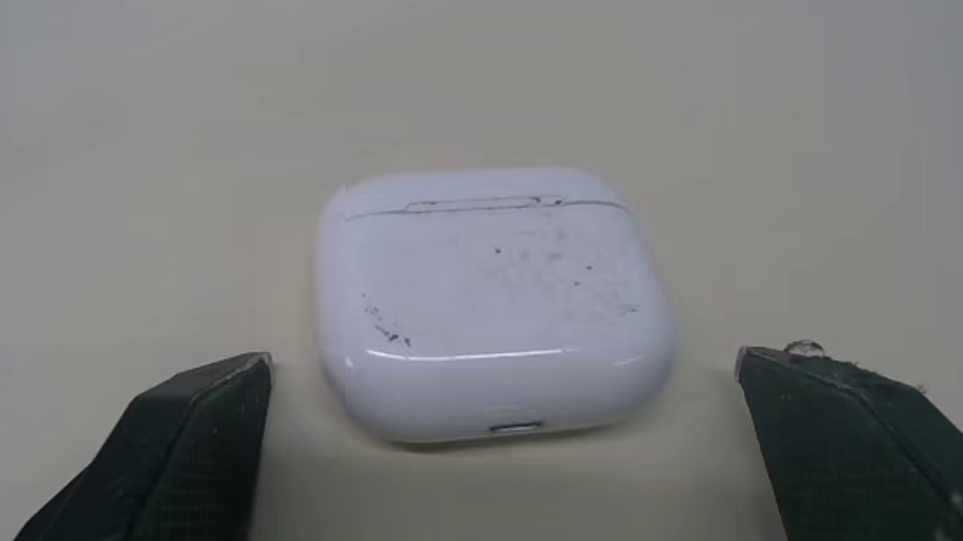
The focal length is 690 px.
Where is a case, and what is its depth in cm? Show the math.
Position in the image: (493, 302)
Endpoints: (318, 314), (662, 293)
Size in pixels = √((662 − 318)² + (314 − 293)²) = 345 px
Physical size ≈ 4.7 cm
Distance = focal length × physical size ÷ size in pixels = 690 × 4.7 ÷ 345 = 9.4 cm
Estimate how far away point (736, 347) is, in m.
0.109
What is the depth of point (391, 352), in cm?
8.6
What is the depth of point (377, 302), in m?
0.090
